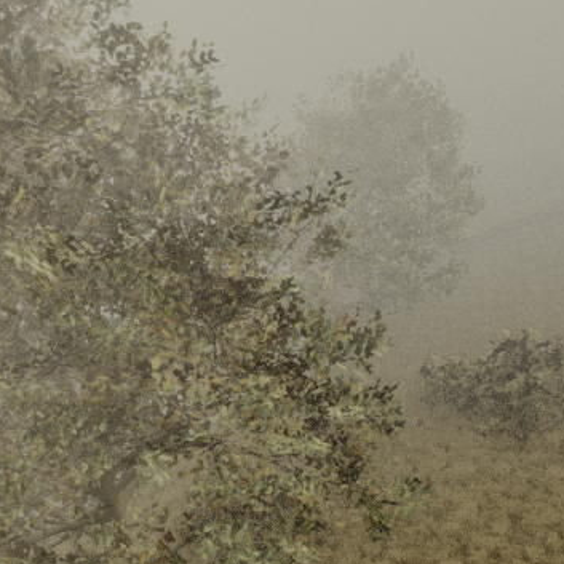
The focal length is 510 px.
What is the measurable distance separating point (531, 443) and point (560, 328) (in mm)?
10654

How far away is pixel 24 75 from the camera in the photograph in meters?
7.07

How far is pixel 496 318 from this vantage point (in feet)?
97.0

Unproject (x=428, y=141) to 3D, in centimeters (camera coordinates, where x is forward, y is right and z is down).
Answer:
(2344, 611, -573)

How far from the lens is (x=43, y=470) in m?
8.47

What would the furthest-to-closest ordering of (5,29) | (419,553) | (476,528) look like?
1. (476,528)
2. (419,553)
3. (5,29)

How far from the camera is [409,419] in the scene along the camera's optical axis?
20.8 m

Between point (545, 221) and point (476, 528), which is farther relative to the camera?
point (545, 221)

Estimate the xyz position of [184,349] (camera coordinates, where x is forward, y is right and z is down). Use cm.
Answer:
(873, -173, 122)

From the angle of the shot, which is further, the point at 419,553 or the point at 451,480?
the point at 451,480

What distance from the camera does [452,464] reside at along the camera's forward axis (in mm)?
17414

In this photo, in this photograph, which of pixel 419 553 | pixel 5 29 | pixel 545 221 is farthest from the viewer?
pixel 545 221

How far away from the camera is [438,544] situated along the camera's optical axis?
14211mm

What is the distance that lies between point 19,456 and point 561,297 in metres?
30.5

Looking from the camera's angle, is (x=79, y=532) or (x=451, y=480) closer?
(x=79, y=532)

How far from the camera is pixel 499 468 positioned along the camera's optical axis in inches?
659

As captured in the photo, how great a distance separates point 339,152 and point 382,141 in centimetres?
209

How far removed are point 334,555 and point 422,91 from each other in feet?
66.8

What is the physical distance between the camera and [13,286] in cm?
862

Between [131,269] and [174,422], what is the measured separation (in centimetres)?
274
